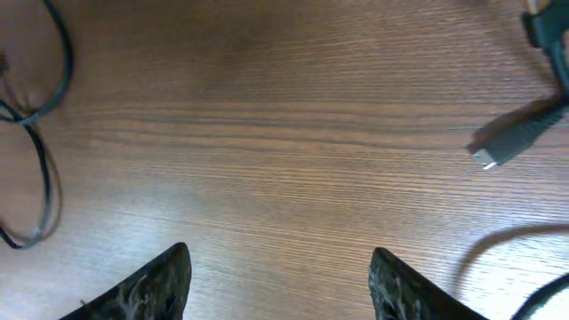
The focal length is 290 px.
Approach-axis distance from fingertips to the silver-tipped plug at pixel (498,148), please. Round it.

It's 8 cm.

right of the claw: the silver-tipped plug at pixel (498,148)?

yes

